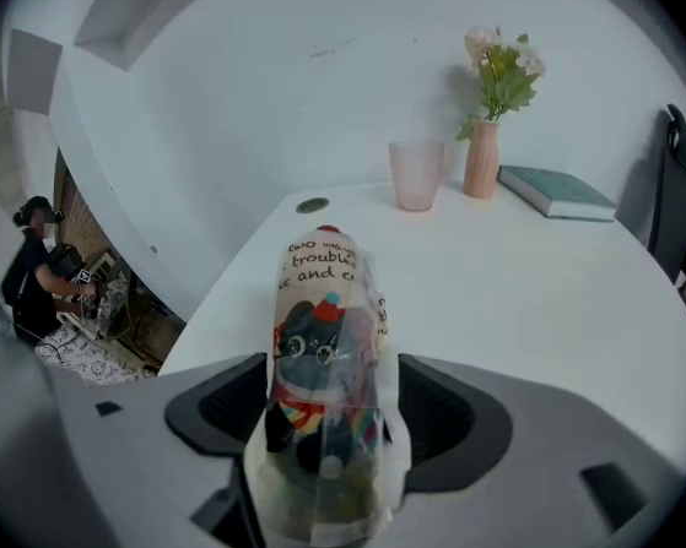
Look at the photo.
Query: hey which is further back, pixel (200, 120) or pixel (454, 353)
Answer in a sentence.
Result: Out of pixel (200, 120) and pixel (454, 353), the one further from the camera is pixel (200, 120).
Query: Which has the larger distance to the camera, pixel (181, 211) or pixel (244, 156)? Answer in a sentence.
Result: Of pixel (181, 211) and pixel (244, 156), the one with the larger depth is pixel (181, 211).
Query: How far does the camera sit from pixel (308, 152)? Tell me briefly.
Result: The distance between the lens and pixel (308, 152) is 37.0 centimetres.
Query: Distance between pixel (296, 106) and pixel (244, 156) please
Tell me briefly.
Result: Going straight from pixel (296, 106) to pixel (244, 156) covers 18.5 centimetres.
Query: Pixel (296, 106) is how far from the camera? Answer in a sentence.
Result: The distance from the camera to pixel (296, 106) comes out to 29.6 centimetres.
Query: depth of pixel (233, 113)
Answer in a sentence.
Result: In this image, the depth of pixel (233, 113) is roughly 30.3 centimetres.
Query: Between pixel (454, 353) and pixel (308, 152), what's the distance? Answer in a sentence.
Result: A straight line from pixel (454, 353) to pixel (308, 152) would be 44.9 centimetres long.
